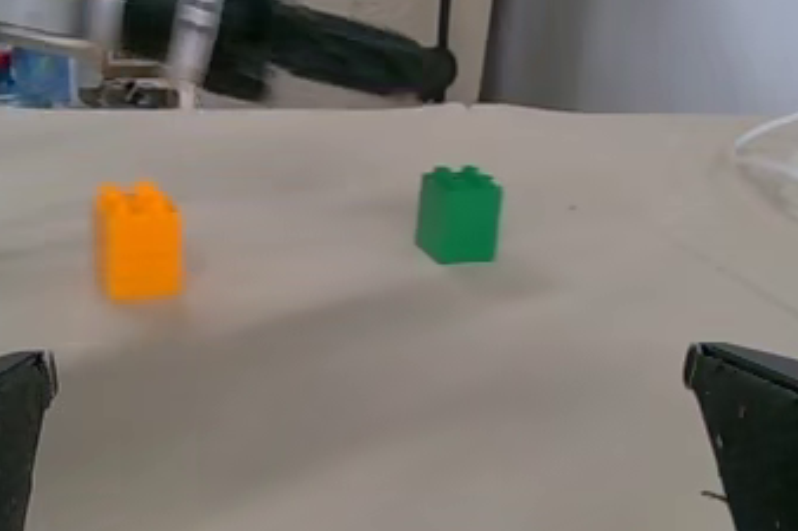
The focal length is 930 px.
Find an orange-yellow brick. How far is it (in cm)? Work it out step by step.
Location: (140, 232)
Edges: (135, 187), (140, 298)
Span in the image = sqrt((140 - 135)**2 + (298 - 187)**2) = 111 px
Real span ~ 4.8 cm
Depth = focal length * real span / span in the image = 930 * 4.8 / 111 = 40.2 cm
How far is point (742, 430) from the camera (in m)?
0.095
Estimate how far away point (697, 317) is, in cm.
43.0
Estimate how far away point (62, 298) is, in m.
0.411
